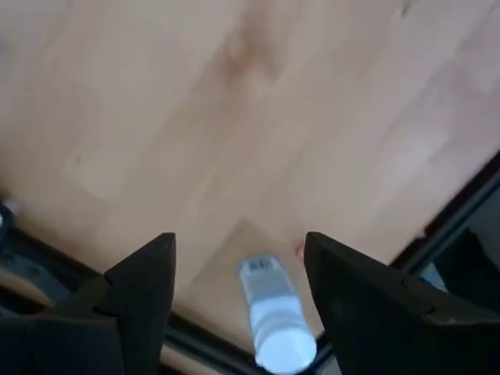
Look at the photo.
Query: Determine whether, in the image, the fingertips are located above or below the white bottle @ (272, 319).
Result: above
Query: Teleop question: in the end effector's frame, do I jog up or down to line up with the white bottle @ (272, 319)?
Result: down
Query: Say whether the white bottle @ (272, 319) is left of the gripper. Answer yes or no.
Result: no
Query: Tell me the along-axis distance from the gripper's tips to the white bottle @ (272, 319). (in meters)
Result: 0.088 m
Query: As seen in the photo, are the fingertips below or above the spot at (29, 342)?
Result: above
